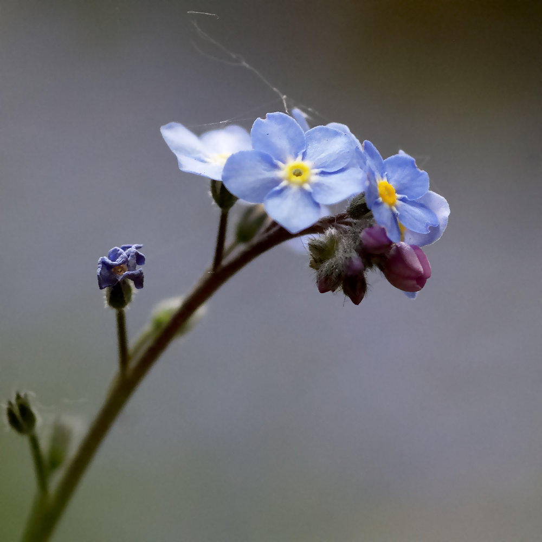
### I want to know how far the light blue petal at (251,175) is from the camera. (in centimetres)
4.3 centimetres from the camera.

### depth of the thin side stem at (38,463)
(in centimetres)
Estimated at 5.2 centimetres.

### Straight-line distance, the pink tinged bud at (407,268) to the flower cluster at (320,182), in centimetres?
I get 0.7 centimetres.

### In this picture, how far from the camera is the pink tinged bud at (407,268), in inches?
1.8 inches, roughly.

